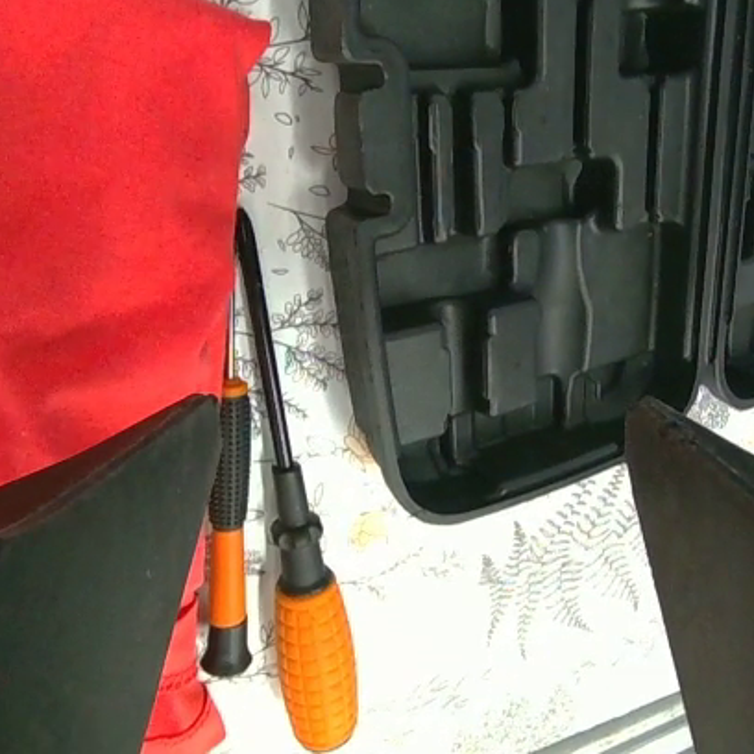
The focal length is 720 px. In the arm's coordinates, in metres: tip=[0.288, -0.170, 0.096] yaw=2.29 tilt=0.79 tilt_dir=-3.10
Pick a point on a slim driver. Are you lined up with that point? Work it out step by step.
Slim driver: at (226, 533)
Where the gripper would land if lowered straight down: (271, 312)
Error right in the picture ≈ -0.023 m
Error up in the picture ≈ -0.062 m
Picture right, in the arm's axes = (cos(yaw), sin(yaw)) = (cos(2.29), sin(2.29)) = (-0.659, 0.752)
Picture up, in the arm's axes = (-sin(yaw), cos(yaw)) = (-0.752, -0.659)
Move = error right × picture right + error up × picture up = -0.023 × (-0.659, 0.752) + (-0.062) × (-0.752, -0.659) = (0.062, 0.024) m
Target = tip + move = (0.288, -0.170) + (0.062, 0.024) = (0.350, -0.146) m
Length of the move = √(0.062² + 0.024²) = 0.066 m
Lined up (within 0.02 m)? 0.066 ≥ 0.02, so no
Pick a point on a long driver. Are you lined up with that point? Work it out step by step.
Long driver: at (300, 560)
Where the gripper would land if lowered straight down: (271, 312)
Error right in the picture ≈ -0.001 m
Error up in the picture ≈ -0.079 m
Picture right, in the arm's axes = (cos(yaw), sin(yaw)) = (cos(2.29), sin(2.29)) = (-0.659, 0.752)
Picture up, in the arm's axes = (-sin(yaw), cos(yaw)) = (-0.752, -0.659)
Move = error right × picture right + error up × picture up = -0.001 × (-0.659, 0.752) + (-0.079) × (-0.752, -0.659) = (0.060, 0.051) m
Target = tip + move = (0.288, -0.170) + (0.060, 0.051) = (0.348, -0.119) m
Length of the move = √(0.060² + 0.051²) = 0.079 m
Lined up (within 0.02 m)? 0.079 ≥ 0.02, so no
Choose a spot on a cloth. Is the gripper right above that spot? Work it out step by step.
Cloth: at (26, 200)
Where the gripper would land if lowered straight down: (271, 312)
Error right in the picture ≈ -0.063 m
Error up in the picture ≈ 0.042 m
Picture right, in the arm's axes = (cos(yaw), sin(yaw)) = (cos(2.29), sin(2.29)) = (-0.659, 0.752)
Picture up, in the arm's axes = (-sin(yaw), cos(yaw)) = (-0.752, -0.659)
Move = error right × picture right + error up × picture up = -0.063 × (-0.659, 0.752) + 0.042 × (-0.752, -0.659) = (0.010, -0.075) m
Target = tip + move = (0.288, -0.170) + (0.010, -0.075) = (0.298, -0.245) m
Length of the move = √(0.010² + (-0.075)²) = 0.076 m
Lined up (within 0.02 m)? 0.076 ≥ 0.02, so no
